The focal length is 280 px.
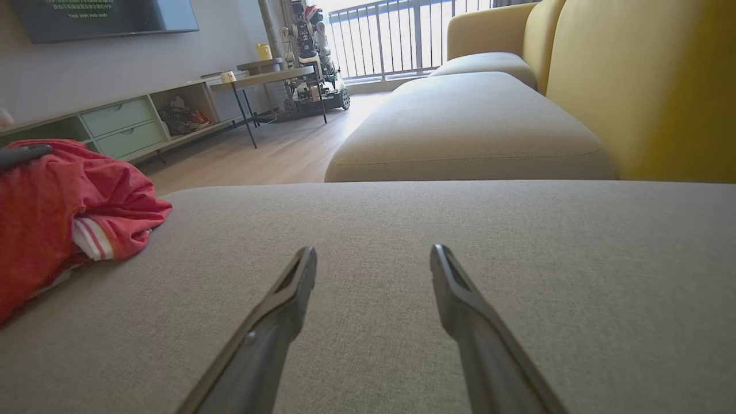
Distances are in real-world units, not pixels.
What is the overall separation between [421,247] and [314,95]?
8.089 feet

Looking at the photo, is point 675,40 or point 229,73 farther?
point 229,73

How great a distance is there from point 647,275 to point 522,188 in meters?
0.144

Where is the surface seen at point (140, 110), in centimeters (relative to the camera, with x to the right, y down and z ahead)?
(-138.5, -57.2, 168.3)

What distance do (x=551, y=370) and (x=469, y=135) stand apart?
0.479 meters

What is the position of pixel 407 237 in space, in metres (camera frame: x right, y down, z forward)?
(0.036, 0.029, 0.254)

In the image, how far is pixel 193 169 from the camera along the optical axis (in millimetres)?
1759

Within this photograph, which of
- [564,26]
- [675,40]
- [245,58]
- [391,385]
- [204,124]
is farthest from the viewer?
[245,58]

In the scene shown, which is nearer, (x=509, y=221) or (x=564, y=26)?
(x=509, y=221)

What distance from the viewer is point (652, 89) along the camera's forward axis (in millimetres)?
406

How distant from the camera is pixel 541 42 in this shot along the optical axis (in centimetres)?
120.5

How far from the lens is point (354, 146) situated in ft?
2.057

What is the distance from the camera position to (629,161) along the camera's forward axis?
451mm

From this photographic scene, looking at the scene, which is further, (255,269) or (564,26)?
(564,26)

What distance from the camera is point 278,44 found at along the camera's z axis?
2619 millimetres

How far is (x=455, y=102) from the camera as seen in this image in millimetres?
806

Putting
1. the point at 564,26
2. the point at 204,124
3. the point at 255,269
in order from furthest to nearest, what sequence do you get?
1. the point at 204,124
2. the point at 564,26
3. the point at 255,269

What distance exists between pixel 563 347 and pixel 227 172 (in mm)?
1730

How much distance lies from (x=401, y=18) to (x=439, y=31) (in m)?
0.391

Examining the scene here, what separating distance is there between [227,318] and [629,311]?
25.8 centimetres

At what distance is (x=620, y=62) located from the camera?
1.685 ft

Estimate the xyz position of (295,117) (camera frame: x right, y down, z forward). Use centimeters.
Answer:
(-63.9, -77.0, 250.4)

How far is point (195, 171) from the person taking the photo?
1.711 meters
